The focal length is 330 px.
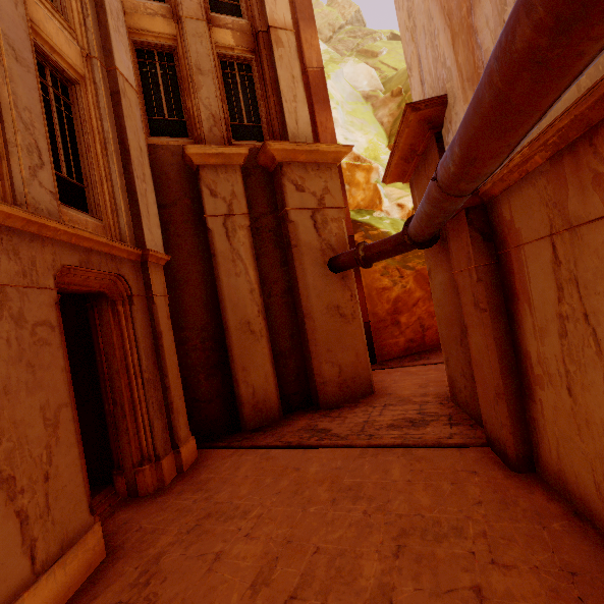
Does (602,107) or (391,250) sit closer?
(602,107)

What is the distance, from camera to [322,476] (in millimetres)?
5507

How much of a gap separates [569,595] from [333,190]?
9426mm

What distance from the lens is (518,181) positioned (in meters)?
3.77

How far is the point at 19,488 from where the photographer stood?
3.52 meters

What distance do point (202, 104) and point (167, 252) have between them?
14.0ft

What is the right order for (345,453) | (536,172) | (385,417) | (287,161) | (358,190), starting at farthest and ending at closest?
(358,190)
(287,161)
(385,417)
(345,453)
(536,172)

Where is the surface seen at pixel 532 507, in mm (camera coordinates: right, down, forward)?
(2778, 2486, 3853)

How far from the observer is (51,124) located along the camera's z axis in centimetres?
567

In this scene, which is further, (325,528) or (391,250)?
(391,250)

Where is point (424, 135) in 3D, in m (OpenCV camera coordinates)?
(2.32, -3.15, 6.20)

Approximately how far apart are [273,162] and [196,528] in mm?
8698

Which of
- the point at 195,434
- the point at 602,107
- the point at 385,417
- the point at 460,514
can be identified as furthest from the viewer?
the point at 195,434

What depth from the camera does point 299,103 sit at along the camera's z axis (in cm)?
1004

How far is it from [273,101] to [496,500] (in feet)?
35.9

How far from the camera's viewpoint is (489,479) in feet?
15.0

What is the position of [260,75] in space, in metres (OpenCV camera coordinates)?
(-1.27, -6.87, 10.04)

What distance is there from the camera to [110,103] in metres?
6.85

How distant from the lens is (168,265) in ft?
28.1

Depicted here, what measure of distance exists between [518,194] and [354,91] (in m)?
25.0

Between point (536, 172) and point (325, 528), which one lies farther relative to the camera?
point (325, 528)

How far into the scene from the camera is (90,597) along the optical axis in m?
3.75

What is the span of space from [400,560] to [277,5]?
13658mm
